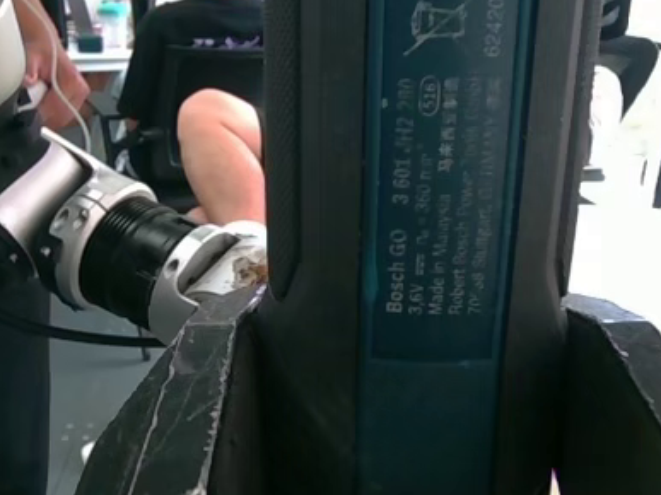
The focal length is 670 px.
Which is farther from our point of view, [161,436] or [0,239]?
[0,239]

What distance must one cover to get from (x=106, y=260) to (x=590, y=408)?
261 mm

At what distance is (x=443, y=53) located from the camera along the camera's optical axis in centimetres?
6.3

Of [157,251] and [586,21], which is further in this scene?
[157,251]

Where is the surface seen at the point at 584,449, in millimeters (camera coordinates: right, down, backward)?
(29, 23, -75)

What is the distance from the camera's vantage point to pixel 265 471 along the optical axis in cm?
8.3

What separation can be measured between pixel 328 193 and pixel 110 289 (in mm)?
256

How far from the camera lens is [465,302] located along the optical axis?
0.229 ft

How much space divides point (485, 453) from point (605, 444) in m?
0.01

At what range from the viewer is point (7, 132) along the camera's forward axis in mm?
297

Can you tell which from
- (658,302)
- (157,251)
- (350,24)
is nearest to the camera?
(350,24)

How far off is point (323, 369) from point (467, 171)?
27 millimetres

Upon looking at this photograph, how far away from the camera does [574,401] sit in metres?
0.08

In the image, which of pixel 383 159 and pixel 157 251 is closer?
pixel 383 159

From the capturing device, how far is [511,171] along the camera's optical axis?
0.07 m

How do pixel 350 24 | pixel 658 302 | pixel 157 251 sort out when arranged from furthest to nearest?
pixel 658 302 → pixel 157 251 → pixel 350 24

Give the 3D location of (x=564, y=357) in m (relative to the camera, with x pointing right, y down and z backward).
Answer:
(0.028, 0.013, -0.078)

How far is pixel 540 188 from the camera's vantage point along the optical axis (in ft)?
0.22

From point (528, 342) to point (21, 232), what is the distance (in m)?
0.27

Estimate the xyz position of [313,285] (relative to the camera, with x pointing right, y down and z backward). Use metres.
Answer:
(-0.002, 0.004, -0.072)

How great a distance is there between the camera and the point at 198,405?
0.07m

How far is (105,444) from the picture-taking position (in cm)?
6.6
